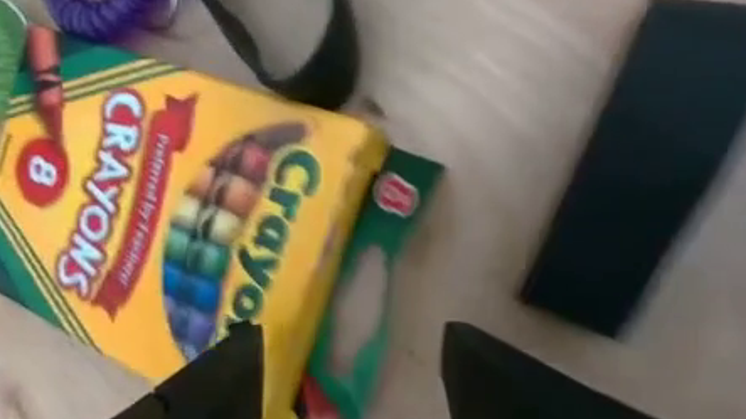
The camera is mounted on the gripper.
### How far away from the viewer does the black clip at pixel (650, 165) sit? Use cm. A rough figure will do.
The black clip at pixel (650, 165) sits about 10 cm away.

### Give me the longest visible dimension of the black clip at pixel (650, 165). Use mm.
I'd say 62 mm.

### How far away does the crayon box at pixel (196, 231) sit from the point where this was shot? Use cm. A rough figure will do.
13 cm, roughly.

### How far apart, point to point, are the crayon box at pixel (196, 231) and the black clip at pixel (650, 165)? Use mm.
My estimate is 94 mm.

